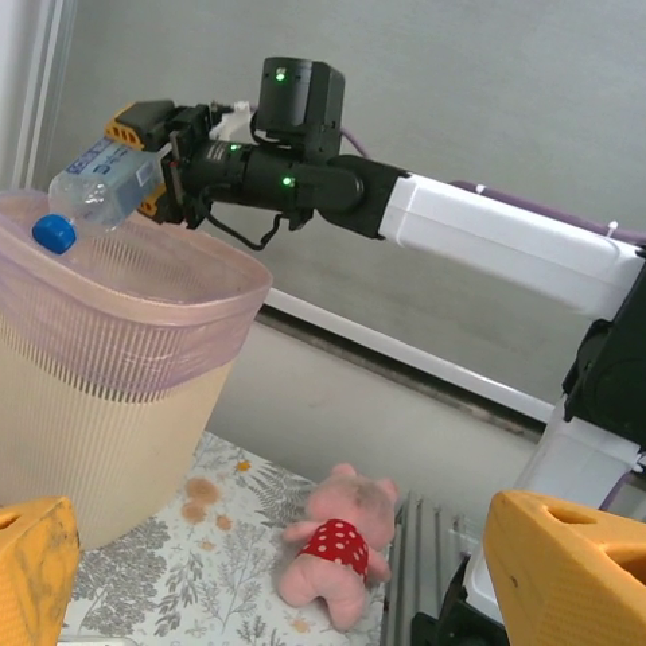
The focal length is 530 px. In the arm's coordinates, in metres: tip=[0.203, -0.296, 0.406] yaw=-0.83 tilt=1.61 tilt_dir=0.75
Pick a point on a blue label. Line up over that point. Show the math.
Blue label: at (108, 182)
Where the gripper would land: below the image
Gap right in the image ≈ -0.140 m
Gap up in the image ≈ 0.394 m
Image right, in the arm's axes = (cos(yaw), sin(yaw)) = (cos(-0.83), sin(-0.83)) = (0.675, -0.738)
Image up, in the arm's axes = (-sin(yaw), cos(yaw)) = (0.738, 0.675)
Move = gap right · image right + gap up · image up = -0.140 · (0.675, -0.738) + 0.394 · (0.738, 0.675) = (0.196, 0.369) m
Target = tip + move = (0.203, -0.296) + (0.196, 0.369) = (0.399, 0.073) m
Length of the move = √(0.196² + 0.369²) = 0.418 m
Lined up already (within 0.02 m)? 0.418 ≥ 0.02, so no
